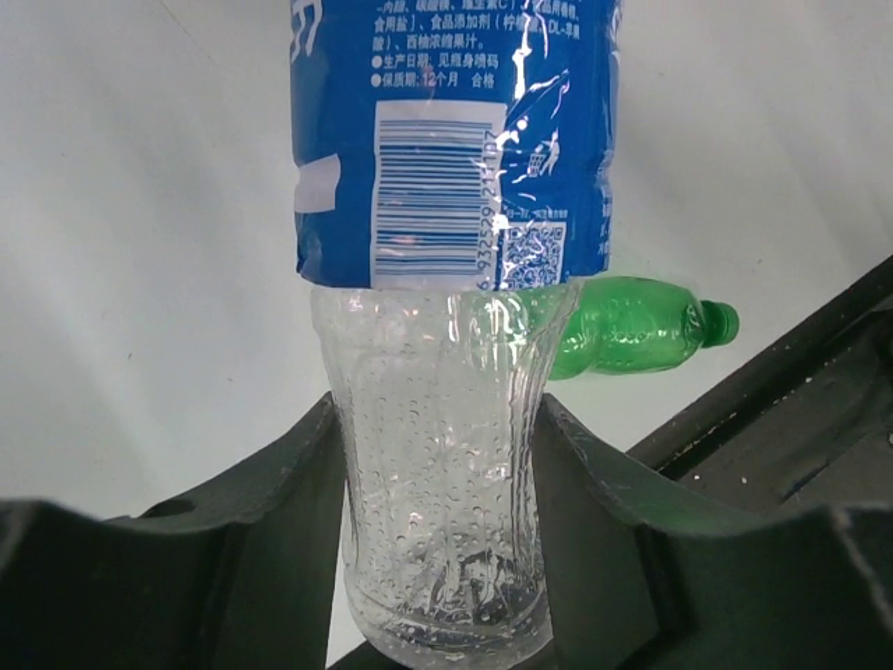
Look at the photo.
To put the barcode on the opposite side of the green bottle at column 634, row 324 in the camera's view, should it be moved right or left?
Answer:
Right
Suppose a leash fixed at the camera lets a toy go as far as the green bottle at column 634, row 324 at most. Could the toy get to the barcode?
Answer:
Yes
From the camera's view, can you rule out the barcode being to the left of the green bottle at column 634, row 324?
Answer:
No
To stretch a string straight from the camera to one object, which needs the shorter string, the barcode or the green bottle at column 634, row 324?
Answer:
The barcode
If a waterline drawn on the image rose steadily from its bottom edge, which of the green bottle at column 634, row 324 or the barcode would it reach last?
Answer:
The barcode
